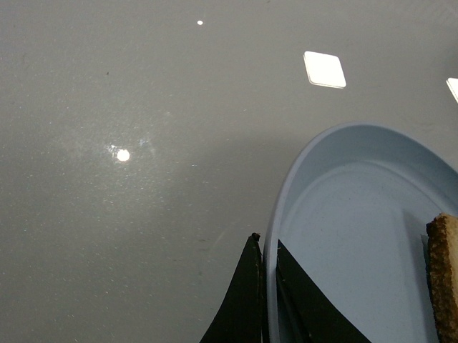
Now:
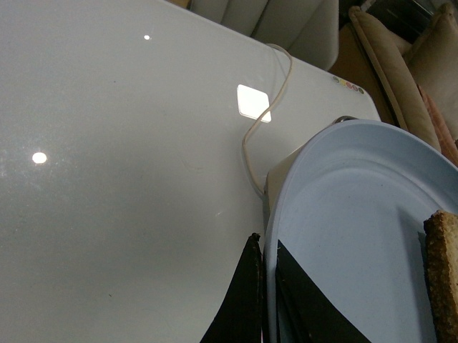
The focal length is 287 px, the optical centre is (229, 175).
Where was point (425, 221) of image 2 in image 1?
moved
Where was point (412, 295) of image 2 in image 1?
moved
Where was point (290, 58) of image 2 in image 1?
out of view
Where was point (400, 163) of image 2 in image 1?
moved
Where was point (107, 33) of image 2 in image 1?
out of view
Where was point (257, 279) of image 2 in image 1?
on the gripper
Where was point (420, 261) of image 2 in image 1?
moved
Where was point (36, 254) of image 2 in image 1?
hidden
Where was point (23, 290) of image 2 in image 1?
out of view
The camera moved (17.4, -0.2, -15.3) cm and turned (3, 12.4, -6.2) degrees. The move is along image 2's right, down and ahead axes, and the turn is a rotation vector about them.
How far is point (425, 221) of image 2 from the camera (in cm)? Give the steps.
Match in image 1: it moved, so can't triangulate
Depth by eye ~ 17.0 cm
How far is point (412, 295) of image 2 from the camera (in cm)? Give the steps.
Match in image 1: it moved, so can't triangulate
Depth by eye ~ 13.9 cm
